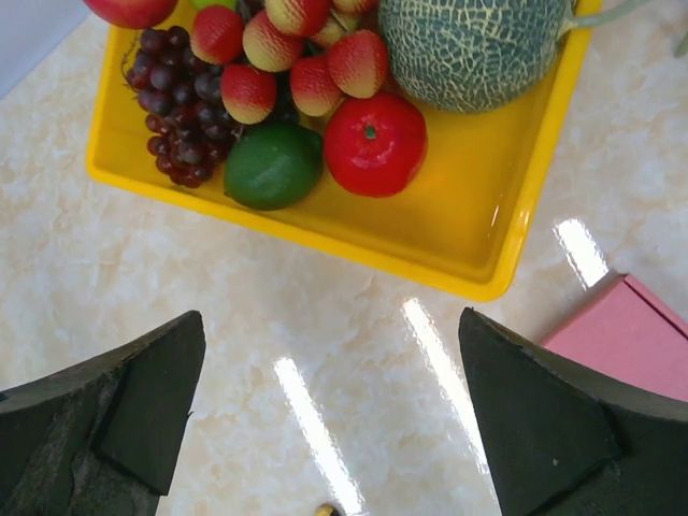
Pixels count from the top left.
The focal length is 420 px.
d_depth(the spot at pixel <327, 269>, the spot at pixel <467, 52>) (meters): 0.147
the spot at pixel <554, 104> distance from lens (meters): 0.250
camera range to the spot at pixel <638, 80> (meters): 0.288
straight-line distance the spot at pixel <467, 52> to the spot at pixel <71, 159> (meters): 0.443
